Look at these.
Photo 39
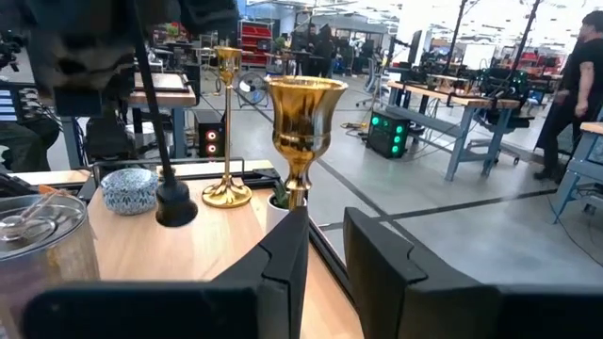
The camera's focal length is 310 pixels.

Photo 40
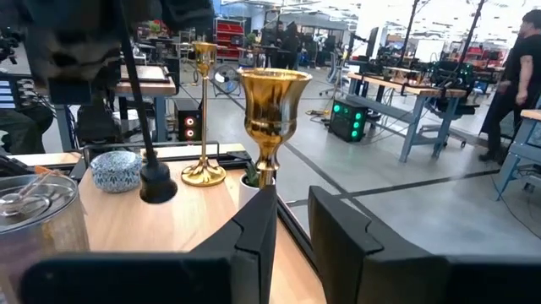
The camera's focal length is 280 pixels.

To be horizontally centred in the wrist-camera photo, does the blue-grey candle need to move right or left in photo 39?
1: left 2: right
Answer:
2
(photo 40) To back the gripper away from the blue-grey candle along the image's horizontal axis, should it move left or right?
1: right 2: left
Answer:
1
